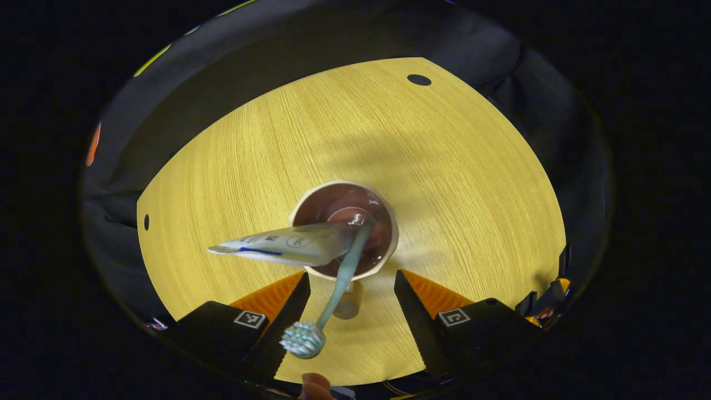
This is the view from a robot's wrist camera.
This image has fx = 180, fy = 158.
**distance camera the point at (x=494, y=186)**
25.6 cm

**Is the separation between the point at (x=275, y=186) and the camera under 60 cm? Reply YES or NO.**
YES

**Looking at this photo, what's the depth of the point at (x=240, y=119)?**
32.7 cm

**From the viewpoint of this shot, is the point at (x=440, y=231) under 50 cm away? Reply YES or NO.**
YES

**How far does the camera sit from the point at (x=348, y=74)?**
31.7 cm

**Need the closer of the point at (x=330, y=95) and the point at (x=240, y=227) to the camera.**
the point at (x=240, y=227)

**Work out how far the point at (x=348, y=74) is from the point at (x=240, y=119).**
29.2 cm

